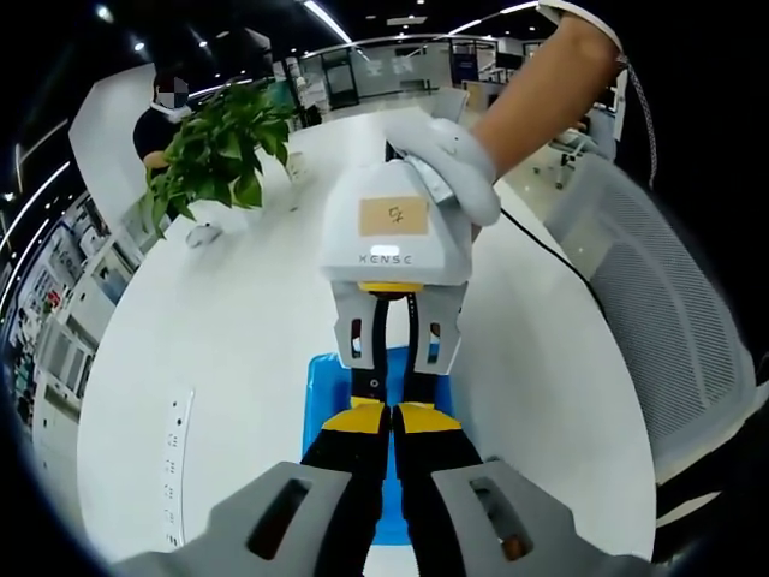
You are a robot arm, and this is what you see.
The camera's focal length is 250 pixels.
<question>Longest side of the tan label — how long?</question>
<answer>2.5 centimetres</answer>
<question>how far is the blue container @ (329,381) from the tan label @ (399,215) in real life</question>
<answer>19.6 centimetres</answer>
